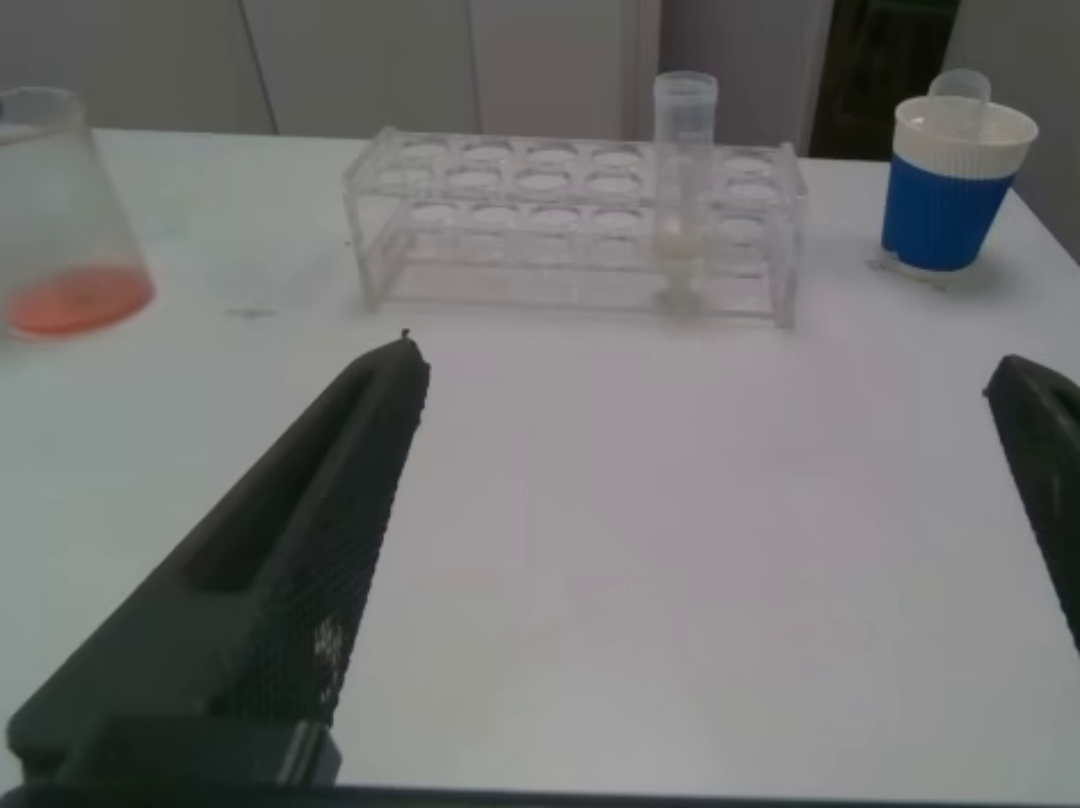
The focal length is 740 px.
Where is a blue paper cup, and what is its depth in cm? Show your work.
Position in the image: (957, 158)
Edge pixels: (949, 273), (968, 99)
Size in the image = √((968 - 949)² + (273 - 99)²) = 175 px
Actual size ≈ 10.0 cm
Distance from the camera = focal length × actual size / size in the image = 740 × 10.0 / 175 = 42.3 cm
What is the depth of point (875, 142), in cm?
255.0
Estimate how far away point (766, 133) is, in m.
1.243
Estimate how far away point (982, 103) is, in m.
0.404
